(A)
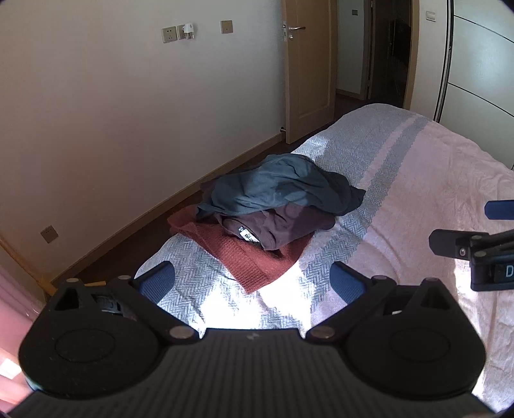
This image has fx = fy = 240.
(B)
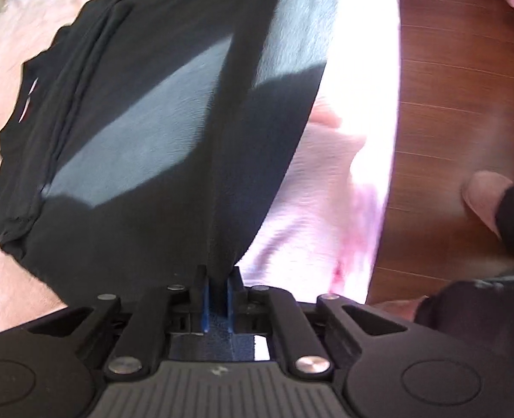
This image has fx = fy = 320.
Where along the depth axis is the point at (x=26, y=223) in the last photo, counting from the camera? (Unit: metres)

It's roughly 0.341 meters from the lens.

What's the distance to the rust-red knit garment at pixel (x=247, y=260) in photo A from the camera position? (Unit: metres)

Around 0.474 meters.

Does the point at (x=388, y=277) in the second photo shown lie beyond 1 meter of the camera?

No

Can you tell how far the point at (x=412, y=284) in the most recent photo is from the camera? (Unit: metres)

Its depth is about 0.704 meters.

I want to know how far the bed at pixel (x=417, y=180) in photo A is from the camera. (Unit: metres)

Looks like 0.687 meters.

